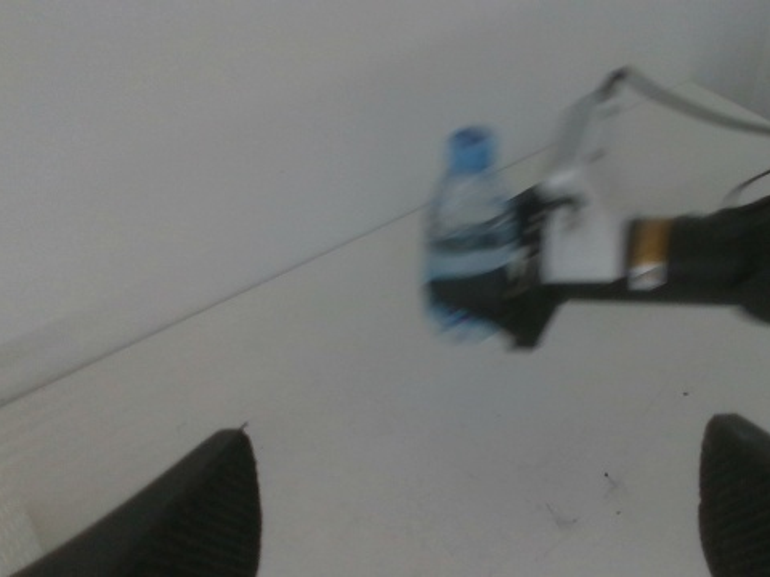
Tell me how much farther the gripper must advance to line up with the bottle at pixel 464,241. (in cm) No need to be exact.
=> 35
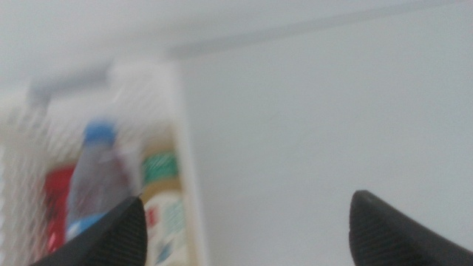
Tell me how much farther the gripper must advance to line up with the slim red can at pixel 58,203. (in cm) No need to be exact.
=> 23
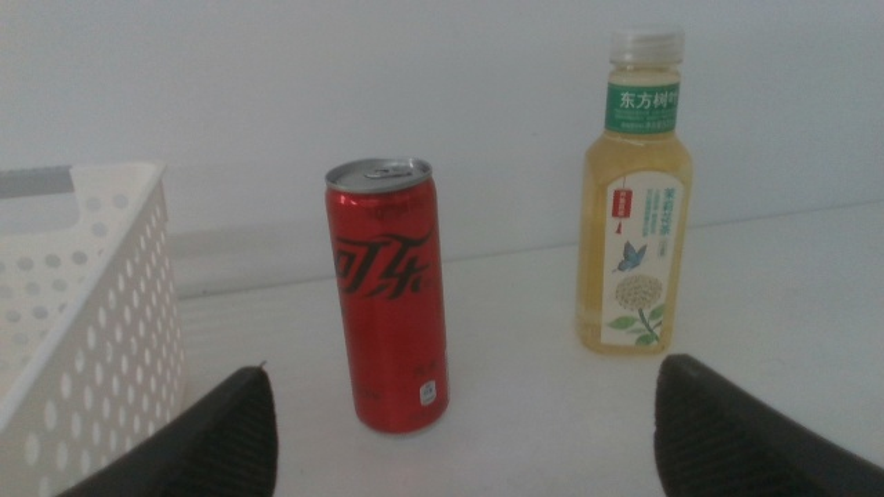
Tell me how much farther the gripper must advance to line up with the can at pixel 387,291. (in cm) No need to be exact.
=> 18
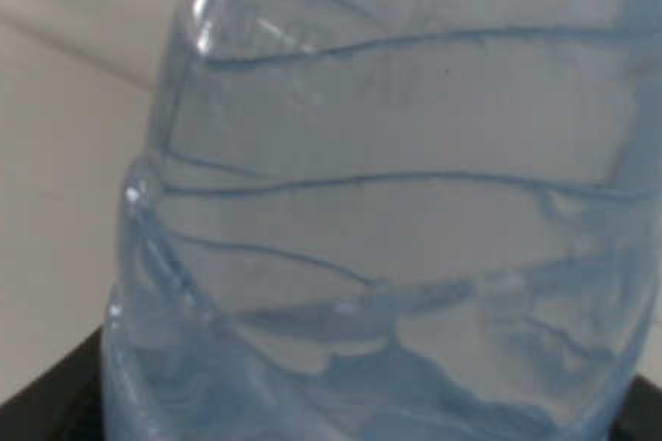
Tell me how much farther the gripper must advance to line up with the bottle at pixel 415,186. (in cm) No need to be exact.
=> 21
